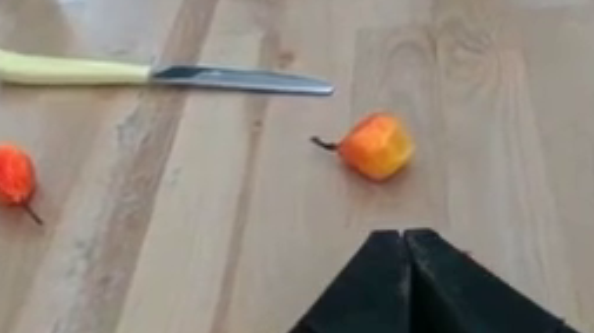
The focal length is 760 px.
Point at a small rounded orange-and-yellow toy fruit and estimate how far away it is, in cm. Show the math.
Pixel: (376, 148)
Edge pixels: (356, 126), (379, 179)
Apparent span = √((379 - 356)² + (179 - 126)²) = 58 px
Physical span ≈ 2.7 cm
Distance from the camera = focal length · physical span / apparent span = 760 · 2.7 / 58 = 35.4 cm
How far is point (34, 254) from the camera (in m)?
0.353
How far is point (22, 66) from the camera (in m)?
0.454
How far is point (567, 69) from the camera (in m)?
0.405
